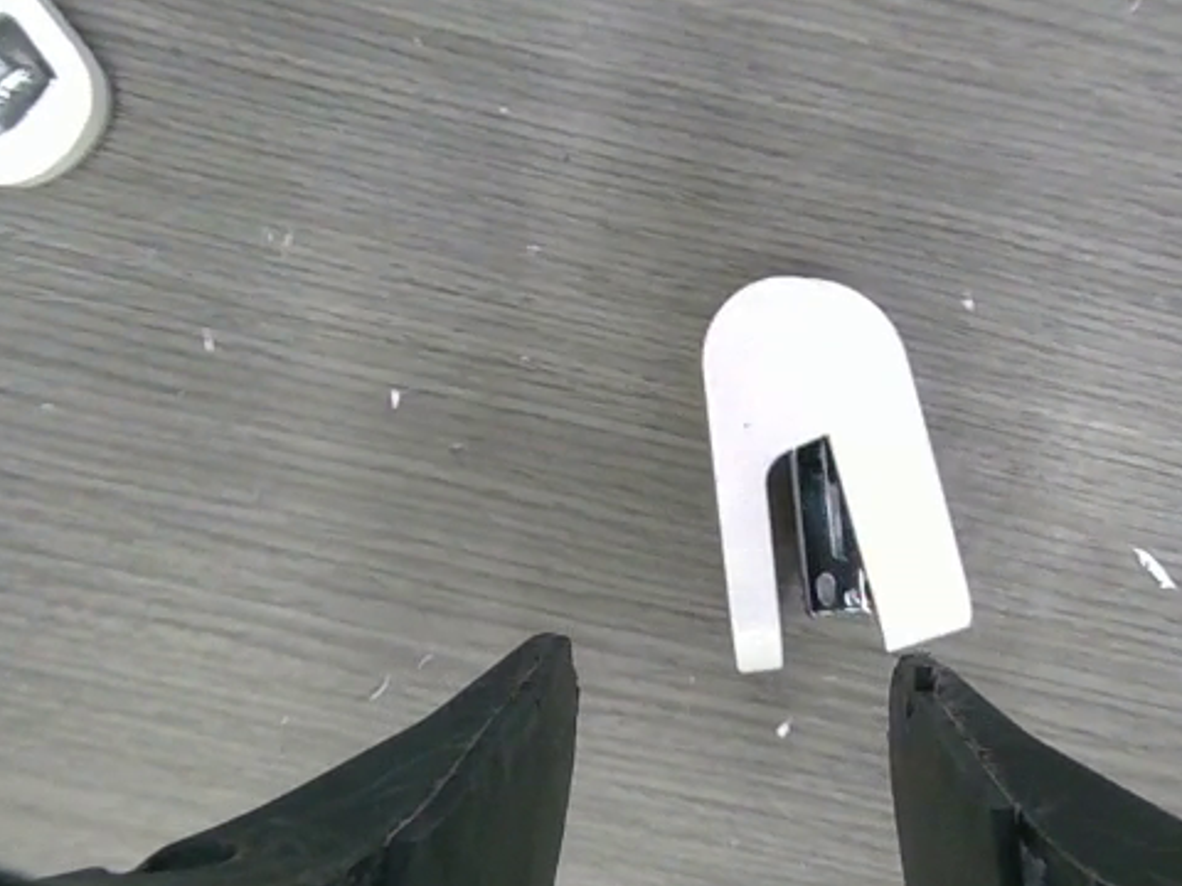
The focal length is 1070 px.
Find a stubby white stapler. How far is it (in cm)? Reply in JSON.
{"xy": [806, 365], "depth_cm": 17.2}
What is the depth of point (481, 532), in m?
0.198
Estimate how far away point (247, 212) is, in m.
0.186
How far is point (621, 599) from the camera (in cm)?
20.1
